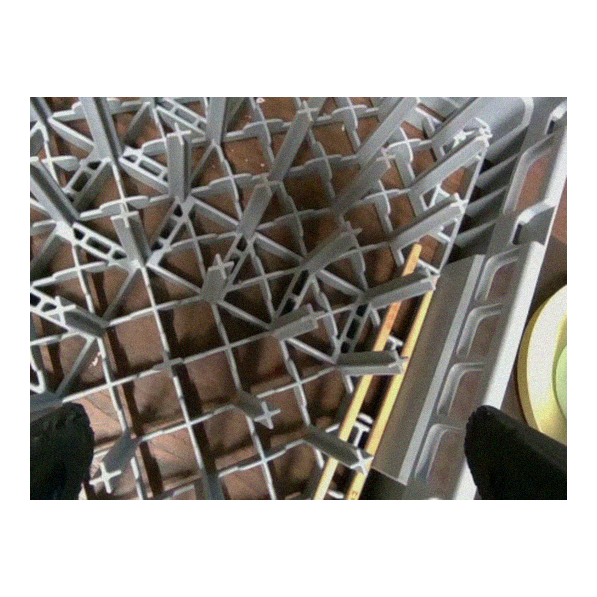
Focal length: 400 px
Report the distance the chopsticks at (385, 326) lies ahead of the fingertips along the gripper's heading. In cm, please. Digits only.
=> 17.7
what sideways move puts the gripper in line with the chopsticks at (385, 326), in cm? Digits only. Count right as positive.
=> 8.1
